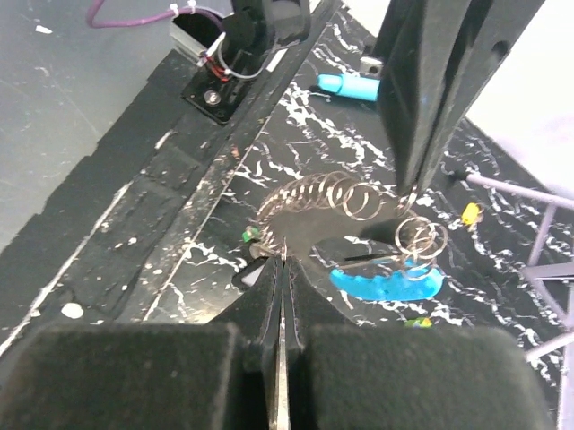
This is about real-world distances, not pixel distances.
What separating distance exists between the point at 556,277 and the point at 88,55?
0.775 m

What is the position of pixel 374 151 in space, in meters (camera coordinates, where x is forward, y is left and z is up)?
(0.577, -0.143, 0.110)

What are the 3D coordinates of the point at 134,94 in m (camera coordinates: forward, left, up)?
(0.433, 0.189, 0.154)

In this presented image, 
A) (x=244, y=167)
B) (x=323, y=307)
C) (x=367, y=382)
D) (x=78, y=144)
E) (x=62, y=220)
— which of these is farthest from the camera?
(x=244, y=167)

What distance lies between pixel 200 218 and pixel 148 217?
60 millimetres

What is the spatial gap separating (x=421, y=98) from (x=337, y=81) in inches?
15.84

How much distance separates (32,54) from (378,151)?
0.483m

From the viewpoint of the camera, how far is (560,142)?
2.346ft

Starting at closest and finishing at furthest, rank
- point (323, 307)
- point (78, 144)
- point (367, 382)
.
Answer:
point (367, 382)
point (323, 307)
point (78, 144)

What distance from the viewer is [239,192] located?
0.461 meters

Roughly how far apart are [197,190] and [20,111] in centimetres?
20.5

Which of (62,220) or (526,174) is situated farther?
(526,174)

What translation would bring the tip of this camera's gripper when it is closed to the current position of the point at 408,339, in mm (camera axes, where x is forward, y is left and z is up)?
(-117, -13, 9)

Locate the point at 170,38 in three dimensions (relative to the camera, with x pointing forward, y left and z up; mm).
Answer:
(471, 158, 244)

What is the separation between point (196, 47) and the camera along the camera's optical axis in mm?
484

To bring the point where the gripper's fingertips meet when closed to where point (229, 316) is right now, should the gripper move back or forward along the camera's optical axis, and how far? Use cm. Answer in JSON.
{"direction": "back", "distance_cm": 6.6}

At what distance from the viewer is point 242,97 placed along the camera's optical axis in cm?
49.5

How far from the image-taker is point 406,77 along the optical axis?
0.192m

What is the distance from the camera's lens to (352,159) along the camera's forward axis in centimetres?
55.4

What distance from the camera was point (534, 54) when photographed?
59.7 cm

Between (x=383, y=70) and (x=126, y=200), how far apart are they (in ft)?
1.029

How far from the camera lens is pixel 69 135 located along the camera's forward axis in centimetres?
39.0

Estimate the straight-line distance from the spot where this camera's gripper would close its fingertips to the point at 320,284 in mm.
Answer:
340

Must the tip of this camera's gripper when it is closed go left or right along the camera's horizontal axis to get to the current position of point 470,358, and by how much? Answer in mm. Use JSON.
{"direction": "right", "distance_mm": 18}

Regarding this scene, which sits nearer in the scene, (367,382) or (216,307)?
(367,382)

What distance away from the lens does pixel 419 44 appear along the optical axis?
0.170 meters

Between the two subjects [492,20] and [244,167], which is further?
[244,167]
